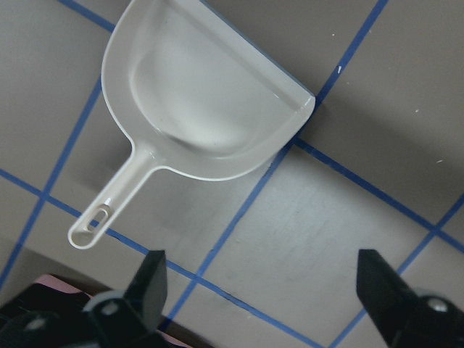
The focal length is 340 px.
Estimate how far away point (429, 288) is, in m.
0.48
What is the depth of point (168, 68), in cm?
39.9
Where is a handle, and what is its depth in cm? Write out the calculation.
Pixel: (142, 168)
Edges: (102, 190), (123, 208)
Size in the image = sqrt((123 - 102)^2 + (208 - 190)^2) = 28 px
Physical size: about 3.2 cm
Distance from the camera = focal length * physical size / size in the image = 340 * 3.2 / 28 = 38.9 cm
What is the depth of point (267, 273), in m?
0.48
